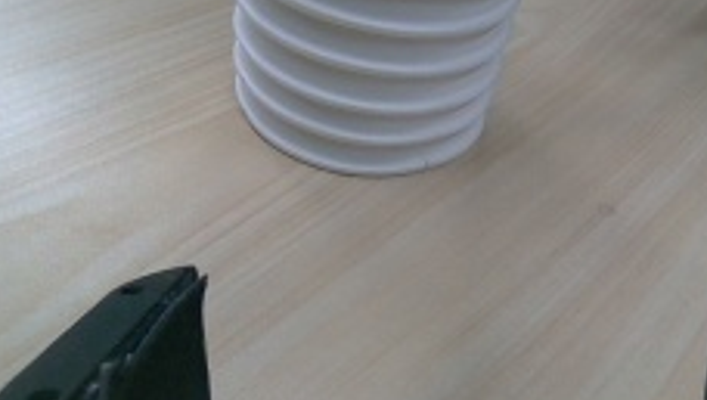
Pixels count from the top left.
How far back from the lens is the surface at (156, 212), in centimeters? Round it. 19 centimeters
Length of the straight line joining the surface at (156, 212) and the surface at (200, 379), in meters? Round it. 0.10 meters
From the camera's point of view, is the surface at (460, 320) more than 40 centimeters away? No
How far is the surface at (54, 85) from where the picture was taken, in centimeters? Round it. 23 centimeters
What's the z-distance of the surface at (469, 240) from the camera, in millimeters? 198 millimeters
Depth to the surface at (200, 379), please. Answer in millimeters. 95 millimeters
